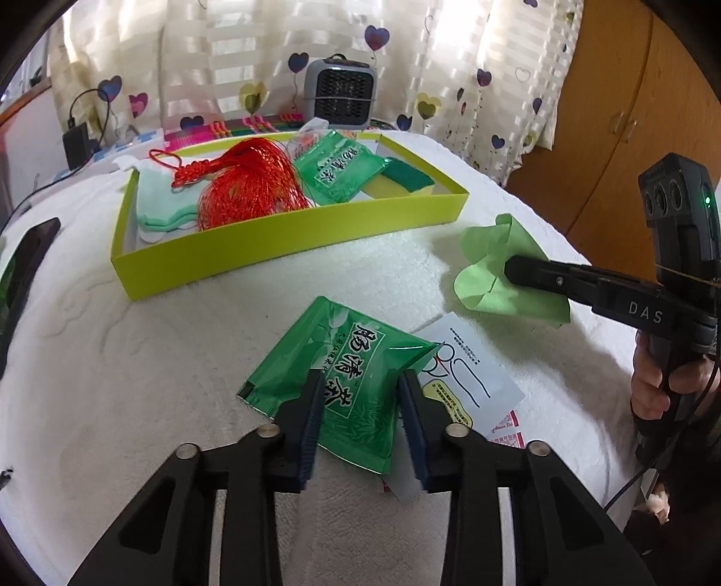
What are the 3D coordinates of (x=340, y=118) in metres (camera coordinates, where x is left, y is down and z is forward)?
(0.030, -0.305, 0.376)

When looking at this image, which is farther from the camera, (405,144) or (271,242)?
(405,144)

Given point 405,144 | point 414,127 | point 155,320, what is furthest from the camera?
point 414,127

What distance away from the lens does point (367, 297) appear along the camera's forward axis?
170mm

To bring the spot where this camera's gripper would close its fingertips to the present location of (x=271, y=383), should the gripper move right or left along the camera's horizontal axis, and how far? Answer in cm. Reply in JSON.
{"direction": "left", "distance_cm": 4.1}

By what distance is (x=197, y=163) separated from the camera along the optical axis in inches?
7.07

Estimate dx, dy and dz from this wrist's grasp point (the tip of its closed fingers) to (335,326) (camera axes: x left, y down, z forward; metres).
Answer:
(0.012, -0.025, 0.009)

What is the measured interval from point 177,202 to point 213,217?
44 millimetres

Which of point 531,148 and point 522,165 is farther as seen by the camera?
point 522,165

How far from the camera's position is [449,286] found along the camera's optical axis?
19.2 centimetres

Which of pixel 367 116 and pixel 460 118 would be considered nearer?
pixel 367 116

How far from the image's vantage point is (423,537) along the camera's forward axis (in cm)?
8.8

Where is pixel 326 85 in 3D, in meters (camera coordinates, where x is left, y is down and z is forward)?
(0.052, -0.341, 0.328)

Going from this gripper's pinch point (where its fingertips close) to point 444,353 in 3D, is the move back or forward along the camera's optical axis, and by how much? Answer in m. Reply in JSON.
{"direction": "forward", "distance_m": 0.022}

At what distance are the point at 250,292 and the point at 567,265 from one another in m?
0.195

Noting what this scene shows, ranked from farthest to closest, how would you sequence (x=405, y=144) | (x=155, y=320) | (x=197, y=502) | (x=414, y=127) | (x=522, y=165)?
1. (x=522, y=165)
2. (x=414, y=127)
3. (x=405, y=144)
4. (x=155, y=320)
5. (x=197, y=502)

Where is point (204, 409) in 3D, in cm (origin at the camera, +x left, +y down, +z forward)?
(7.1, 4.8, 10.7)

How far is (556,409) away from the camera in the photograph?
141mm

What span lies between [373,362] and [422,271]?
0.095 m

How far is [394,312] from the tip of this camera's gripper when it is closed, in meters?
0.053

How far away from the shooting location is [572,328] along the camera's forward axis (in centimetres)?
19.6

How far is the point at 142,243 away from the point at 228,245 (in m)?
0.080

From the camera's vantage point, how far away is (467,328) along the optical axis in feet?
0.553

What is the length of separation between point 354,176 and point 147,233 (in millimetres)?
168

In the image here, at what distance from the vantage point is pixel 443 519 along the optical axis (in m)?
0.095

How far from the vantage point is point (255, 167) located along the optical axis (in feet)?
0.555

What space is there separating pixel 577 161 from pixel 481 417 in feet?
3.375
